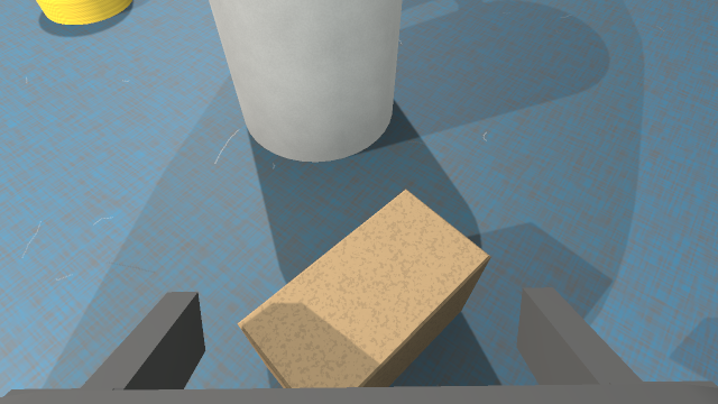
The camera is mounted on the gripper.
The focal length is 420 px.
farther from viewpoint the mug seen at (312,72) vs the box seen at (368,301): The mug
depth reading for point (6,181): 0.221m
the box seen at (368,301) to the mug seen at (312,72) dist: 0.103m
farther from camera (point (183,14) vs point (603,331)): Point (183,14)
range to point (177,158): 0.231m
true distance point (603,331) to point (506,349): 0.043m
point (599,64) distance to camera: 0.279m
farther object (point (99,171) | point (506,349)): Point (99,171)
